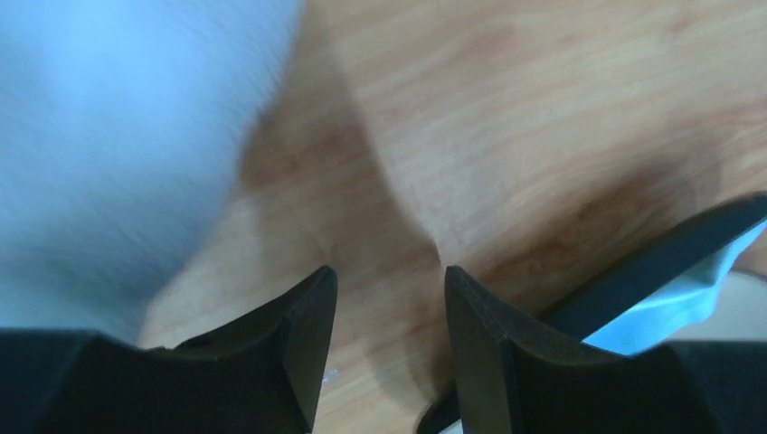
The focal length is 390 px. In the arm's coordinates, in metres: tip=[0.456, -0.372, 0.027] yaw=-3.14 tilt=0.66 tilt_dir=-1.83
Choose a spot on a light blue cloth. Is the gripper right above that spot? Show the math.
Light blue cloth: pixel (680, 305)
Going straight down, the gripper lands at: (386, 264)
Error right in the image ~ 0.121 m
Error up in the image ~ -0.017 m
Image right, in the arm's axes = (cos(yaw), sin(yaw)) = (cos(-3.14), sin(-3.14)) = (-1.000, -0.002)
Image up, in the arm's axes = (-sin(yaw), cos(yaw)) = (0.002, -1.000)
Move = error right * image right + error up * image up = 0.121 * (-1.000, -0.002) + (-0.017) * (0.002, -1.000) = (-0.121, 0.017) m
Goal = tip + move = (0.456, -0.372) + (-0.121, 0.017) = (0.335, -0.355) m
Distance to move = sqrt((-0.121)**2 + 0.017**2) = 0.122 m
Lined up (within 0.02 m)? 0.122 >= 0.02, so no
